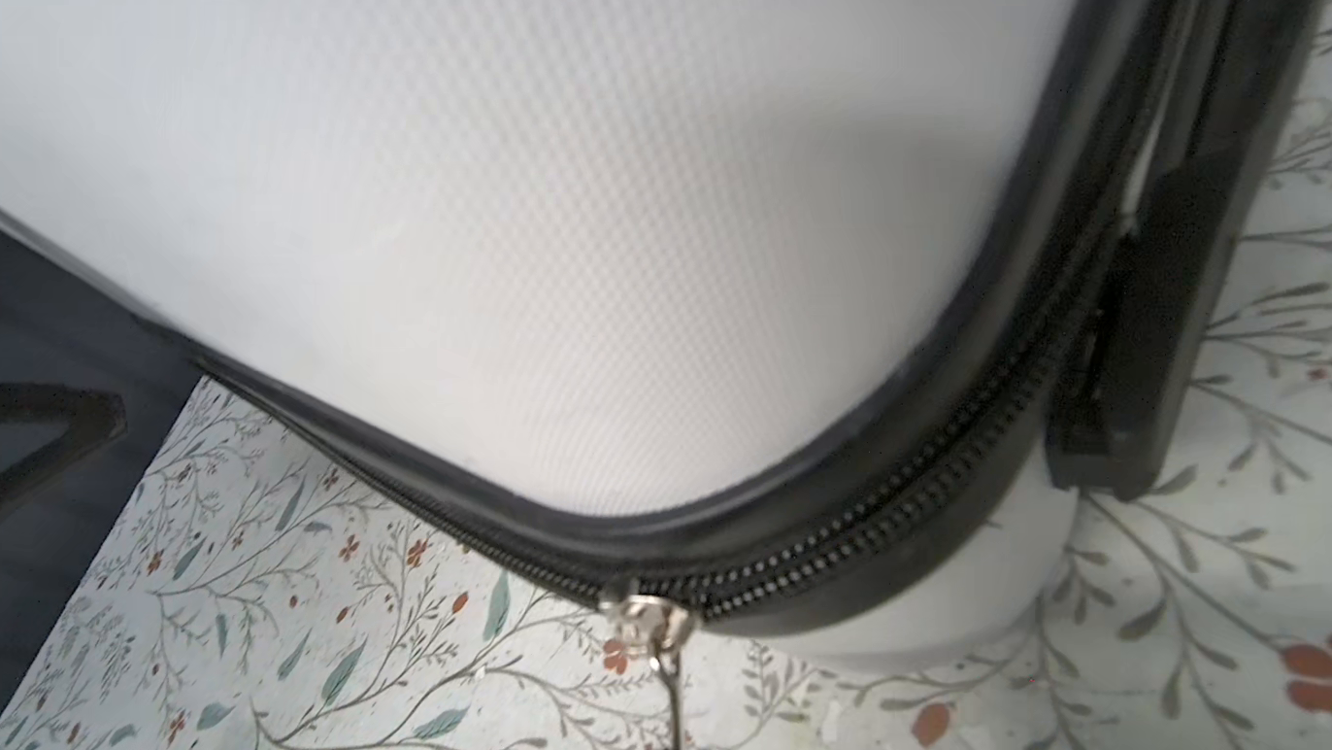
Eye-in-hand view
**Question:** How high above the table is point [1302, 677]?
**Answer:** around 0.000 m

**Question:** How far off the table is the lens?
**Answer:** around 0.182 m

